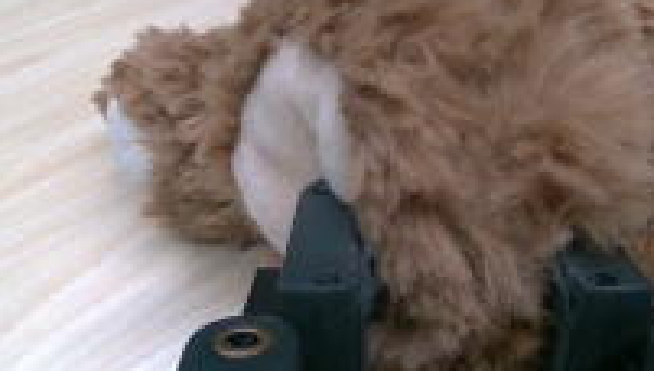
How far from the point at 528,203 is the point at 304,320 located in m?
0.032

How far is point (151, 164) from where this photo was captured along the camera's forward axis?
21.7 centimetres

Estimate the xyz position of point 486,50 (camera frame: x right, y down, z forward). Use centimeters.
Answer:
(2.1, -1.8, 9.1)

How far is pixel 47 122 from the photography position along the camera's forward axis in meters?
0.294

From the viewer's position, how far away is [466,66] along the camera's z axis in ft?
0.303

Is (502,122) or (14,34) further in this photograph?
(14,34)

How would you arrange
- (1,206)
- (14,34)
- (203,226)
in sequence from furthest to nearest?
(14,34)
(1,206)
(203,226)

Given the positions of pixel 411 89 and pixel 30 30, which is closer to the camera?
pixel 411 89

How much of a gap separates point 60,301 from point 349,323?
18.3 centimetres

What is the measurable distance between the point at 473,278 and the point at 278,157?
51 mm

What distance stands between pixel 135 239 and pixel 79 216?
0.083 ft

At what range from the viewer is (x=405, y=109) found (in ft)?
0.296

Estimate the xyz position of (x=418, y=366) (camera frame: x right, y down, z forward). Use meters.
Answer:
(0.012, 0.023, 0.089)

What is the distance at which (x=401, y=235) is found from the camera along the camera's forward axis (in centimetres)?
8.7

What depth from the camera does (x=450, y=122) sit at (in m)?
0.090

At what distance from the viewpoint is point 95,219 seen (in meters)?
0.256

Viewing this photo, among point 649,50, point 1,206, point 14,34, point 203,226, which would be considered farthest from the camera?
point 14,34

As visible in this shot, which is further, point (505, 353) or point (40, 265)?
point (40, 265)

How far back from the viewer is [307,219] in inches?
3.63

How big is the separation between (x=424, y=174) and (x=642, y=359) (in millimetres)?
33

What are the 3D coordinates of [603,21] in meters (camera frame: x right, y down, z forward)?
(0.038, -0.023, 0.095)

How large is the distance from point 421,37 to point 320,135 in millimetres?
20

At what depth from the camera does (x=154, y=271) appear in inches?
9.41
